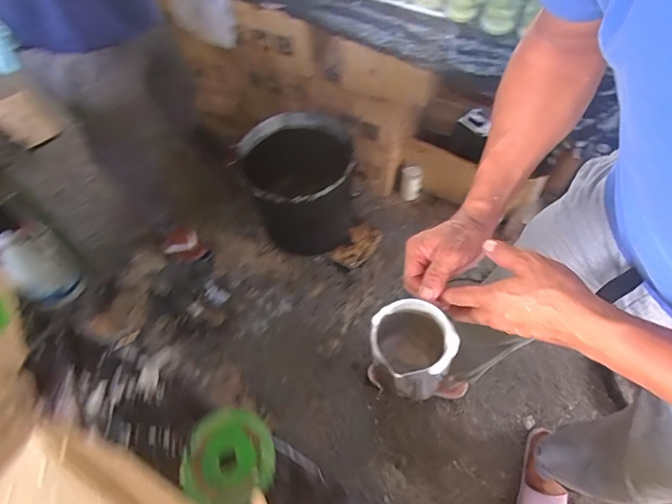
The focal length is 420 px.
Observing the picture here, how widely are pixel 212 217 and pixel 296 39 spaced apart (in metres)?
0.63

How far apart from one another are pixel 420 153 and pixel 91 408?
1166 mm

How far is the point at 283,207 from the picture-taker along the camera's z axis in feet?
4.15

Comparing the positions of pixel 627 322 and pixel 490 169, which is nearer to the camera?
pixel 627 322

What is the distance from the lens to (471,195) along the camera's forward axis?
493 millimetres

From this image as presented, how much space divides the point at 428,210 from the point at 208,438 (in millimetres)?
1183

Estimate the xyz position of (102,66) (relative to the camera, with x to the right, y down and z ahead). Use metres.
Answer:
(-0.471, -0.375, 0.852)

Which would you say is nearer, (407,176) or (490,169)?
(490,169)

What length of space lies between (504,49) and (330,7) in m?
0.43

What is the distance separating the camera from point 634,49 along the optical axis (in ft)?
0.78

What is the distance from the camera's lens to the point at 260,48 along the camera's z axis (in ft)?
4.27

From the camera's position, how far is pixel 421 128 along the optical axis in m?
1.45

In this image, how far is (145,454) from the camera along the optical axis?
0.44 metres

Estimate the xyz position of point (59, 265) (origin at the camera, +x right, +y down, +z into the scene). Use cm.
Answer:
(-80.8, 4.0, 123.3)

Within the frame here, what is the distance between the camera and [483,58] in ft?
2.87

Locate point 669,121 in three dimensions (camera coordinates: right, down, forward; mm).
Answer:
(186, -73, 231)

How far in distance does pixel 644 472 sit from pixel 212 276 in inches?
45.85

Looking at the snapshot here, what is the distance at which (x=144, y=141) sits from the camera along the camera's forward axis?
127.8 centimetres

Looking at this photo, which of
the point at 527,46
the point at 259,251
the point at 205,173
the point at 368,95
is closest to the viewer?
the point at 527,46

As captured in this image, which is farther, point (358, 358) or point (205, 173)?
point (205, 173)

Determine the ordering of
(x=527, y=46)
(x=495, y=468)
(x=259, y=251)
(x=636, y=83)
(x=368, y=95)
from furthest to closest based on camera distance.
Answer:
(x=259, y=251)
(x=368, y=95)
(x=495, y=468)
(x=527, y=46)
(x=636, y=83)

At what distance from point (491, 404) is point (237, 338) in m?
0.74

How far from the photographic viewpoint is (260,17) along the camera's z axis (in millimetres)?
1172
